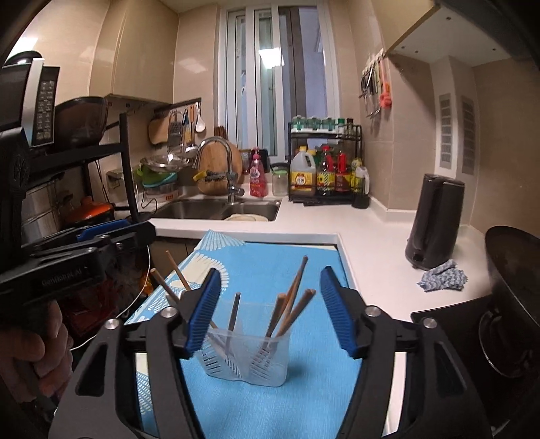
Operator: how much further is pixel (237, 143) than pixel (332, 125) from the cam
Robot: 33.6 centimetres
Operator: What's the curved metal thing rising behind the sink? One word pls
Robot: Faucet
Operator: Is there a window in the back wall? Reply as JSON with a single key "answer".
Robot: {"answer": "yes"}
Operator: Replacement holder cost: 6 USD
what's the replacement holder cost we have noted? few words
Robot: 6 USD
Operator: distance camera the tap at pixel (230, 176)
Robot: 110.7 centimetres
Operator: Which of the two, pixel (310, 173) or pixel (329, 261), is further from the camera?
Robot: pixel (310, 173)
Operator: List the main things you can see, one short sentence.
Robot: A clear plastic holder with brown sticks on a blue mat, a sink, bottles on a rack, a crumpled cloth, a window, cabinets and black gripper parts.
